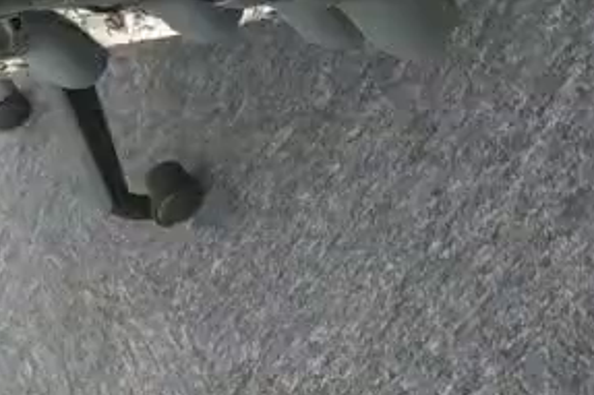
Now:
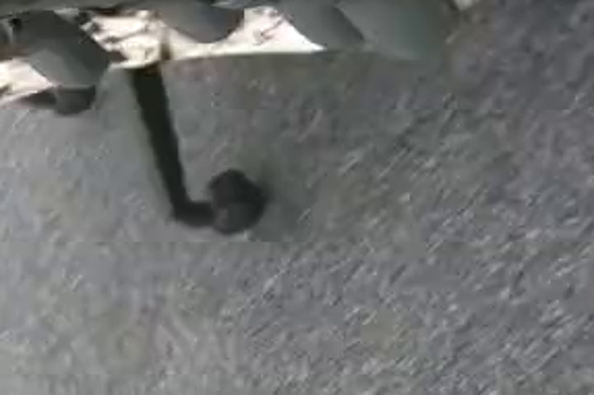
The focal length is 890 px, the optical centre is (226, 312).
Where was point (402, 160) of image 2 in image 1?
[327, 132]
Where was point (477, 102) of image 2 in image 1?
[391, 67]
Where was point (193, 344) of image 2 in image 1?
[149, 337]
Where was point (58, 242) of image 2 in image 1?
[9, 256]
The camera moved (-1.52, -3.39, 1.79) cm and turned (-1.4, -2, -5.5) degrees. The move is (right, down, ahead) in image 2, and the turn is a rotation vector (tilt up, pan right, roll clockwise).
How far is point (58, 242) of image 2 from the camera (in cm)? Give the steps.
In image 1: (9, 256)
Lens distortion: small
Corrected for the turn = (9, 256) rotated by (1.4, 2, 5.5) degrees = (49, 216)
Parallax in y = 216 − 242 = -26 px
Pixels from centre = 216 − 312 = -96 px
Depth = (focal length × move down − pixels from centre × move ahead) ÷ parallax = (890 × (-3.39) − (-96) × 1.79) ÷ (-26) = (-3017.1 − (-171.84)) ÷ (-26) = -2845.26 ÷ (-26) = 109.4 cm
